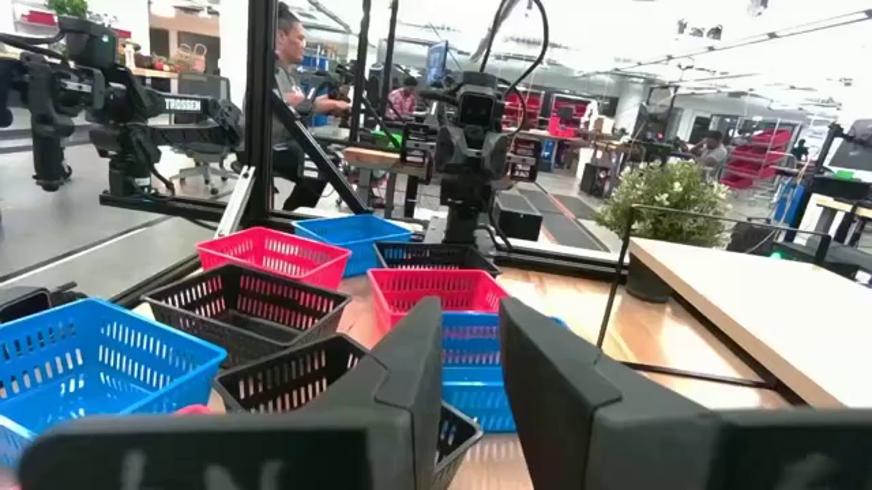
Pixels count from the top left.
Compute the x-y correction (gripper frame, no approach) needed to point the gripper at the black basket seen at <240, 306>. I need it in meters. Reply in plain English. Aligning the claw with the black basket seen at <240, 306> in the tool frame takes 0.225 m left and 0.176 m down.
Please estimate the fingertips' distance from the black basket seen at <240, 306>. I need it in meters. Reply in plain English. Distance from the claw tips to the black basket seen at <240, 306> is estimated at 0.439 m.
